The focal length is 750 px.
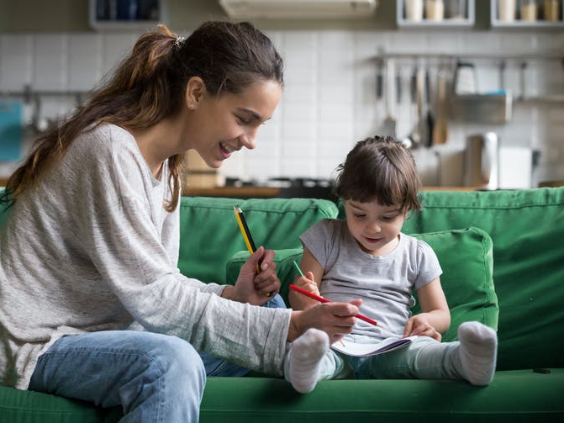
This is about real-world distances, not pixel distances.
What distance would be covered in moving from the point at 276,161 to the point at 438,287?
10.3ft

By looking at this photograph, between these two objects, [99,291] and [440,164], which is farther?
[440,164]

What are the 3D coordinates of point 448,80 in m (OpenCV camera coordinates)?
(1.05, -0.82, 4.72)

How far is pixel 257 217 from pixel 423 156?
2.78 metres

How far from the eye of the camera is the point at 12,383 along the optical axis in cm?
141

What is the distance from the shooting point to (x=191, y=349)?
1320 millimetres

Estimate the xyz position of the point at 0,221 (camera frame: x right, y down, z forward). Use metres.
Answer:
(-0.80, 0.03, 2.12)

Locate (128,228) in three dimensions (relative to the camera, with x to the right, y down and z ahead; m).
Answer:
(-0.28, 0.03, 1.37)

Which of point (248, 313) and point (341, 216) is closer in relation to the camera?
point (248, 313)

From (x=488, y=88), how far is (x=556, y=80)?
418 millimetres

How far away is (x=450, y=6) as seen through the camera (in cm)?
460

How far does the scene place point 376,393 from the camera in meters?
1.41

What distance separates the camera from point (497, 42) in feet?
15.5

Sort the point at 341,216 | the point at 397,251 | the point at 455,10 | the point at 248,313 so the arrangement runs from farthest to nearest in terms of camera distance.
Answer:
the point at 455,10
the point at 341,216
the point at 397,251
the point at 248,313

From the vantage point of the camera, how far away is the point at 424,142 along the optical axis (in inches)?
185

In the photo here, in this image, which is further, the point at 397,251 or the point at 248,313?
the point at 397,251

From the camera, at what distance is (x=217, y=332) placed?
136cm

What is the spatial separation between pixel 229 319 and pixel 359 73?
12.1ft

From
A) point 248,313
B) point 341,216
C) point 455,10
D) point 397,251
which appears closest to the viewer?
point 248,313

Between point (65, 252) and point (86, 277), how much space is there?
6 centimetres

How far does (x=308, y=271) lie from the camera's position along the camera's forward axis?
1.80m

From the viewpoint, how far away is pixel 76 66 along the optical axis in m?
4.98

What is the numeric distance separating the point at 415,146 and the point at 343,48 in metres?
0.79
